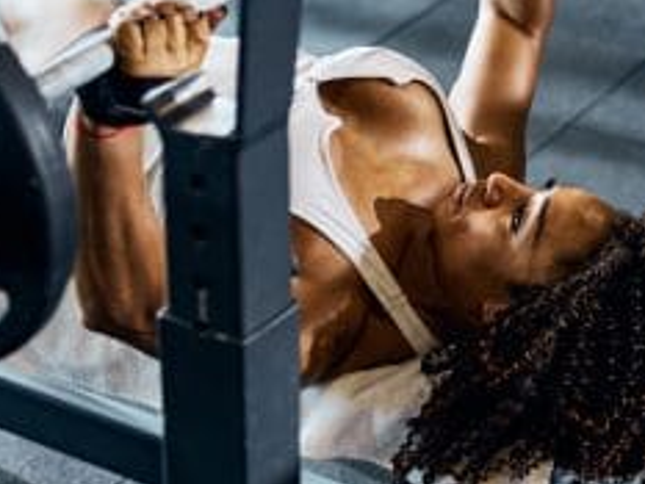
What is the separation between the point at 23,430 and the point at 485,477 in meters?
0.76

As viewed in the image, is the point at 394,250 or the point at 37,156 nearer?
the point at 37,156

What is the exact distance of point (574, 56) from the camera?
382cm

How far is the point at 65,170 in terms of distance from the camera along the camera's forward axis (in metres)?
1.33

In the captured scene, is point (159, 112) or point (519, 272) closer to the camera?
point (159, 112)

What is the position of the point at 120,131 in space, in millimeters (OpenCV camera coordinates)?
(-167, -92, 1635)

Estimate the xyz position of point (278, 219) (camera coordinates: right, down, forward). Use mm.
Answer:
(-32, -16, 1439)

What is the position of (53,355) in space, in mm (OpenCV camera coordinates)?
(-280, 118, 2057)

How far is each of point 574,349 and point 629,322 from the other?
0.06 metres

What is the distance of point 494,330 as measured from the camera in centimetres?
183

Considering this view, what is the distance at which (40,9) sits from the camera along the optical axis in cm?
211

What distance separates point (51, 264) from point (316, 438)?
0.64 m

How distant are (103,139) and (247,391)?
295 mm

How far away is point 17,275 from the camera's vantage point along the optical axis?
1.36 metres

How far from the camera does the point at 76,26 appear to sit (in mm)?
2075

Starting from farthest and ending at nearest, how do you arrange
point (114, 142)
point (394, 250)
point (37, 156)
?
1. point (394, 250)
2. point (114, 142)
3. point (37, 156)

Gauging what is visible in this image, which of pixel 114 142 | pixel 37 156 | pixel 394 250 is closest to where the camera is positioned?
pixel 37 156

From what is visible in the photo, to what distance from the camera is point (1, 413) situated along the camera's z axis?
240 cm

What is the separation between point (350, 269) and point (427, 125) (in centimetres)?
20

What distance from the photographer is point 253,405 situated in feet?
4.84

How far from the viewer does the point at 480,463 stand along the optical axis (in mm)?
1837

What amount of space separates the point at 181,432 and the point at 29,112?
1.09ft

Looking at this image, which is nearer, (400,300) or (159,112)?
(159,112)
